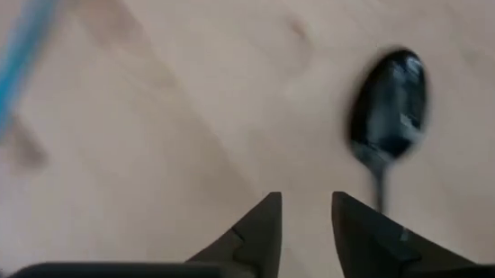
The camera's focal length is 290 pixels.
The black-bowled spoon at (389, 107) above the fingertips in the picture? yes
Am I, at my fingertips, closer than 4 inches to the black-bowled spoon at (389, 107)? yes
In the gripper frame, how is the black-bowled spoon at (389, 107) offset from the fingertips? right 1.8 inches, up 1.0 inches and forward 2.0 inches
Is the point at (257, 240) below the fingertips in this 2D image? yes
